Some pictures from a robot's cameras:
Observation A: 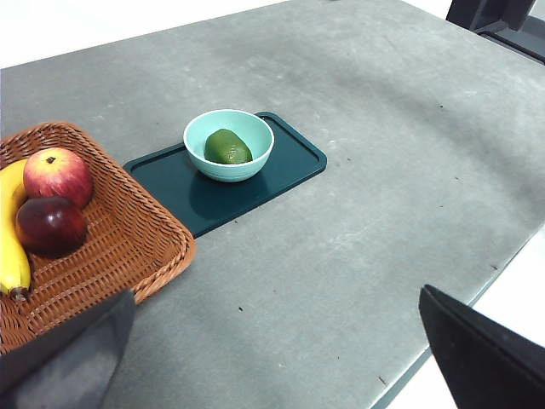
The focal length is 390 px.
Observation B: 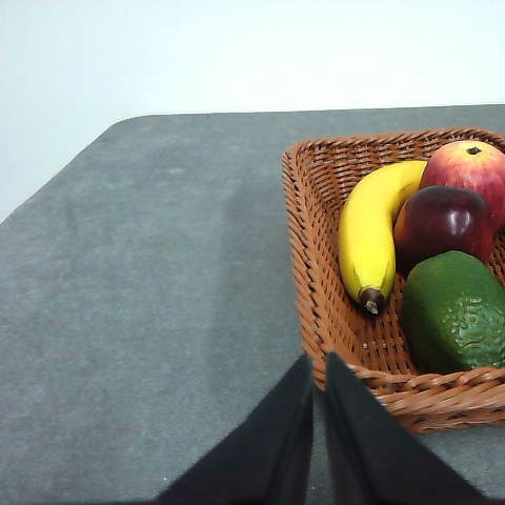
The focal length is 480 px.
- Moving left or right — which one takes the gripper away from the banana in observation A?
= right
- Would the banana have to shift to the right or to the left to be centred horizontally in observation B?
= left
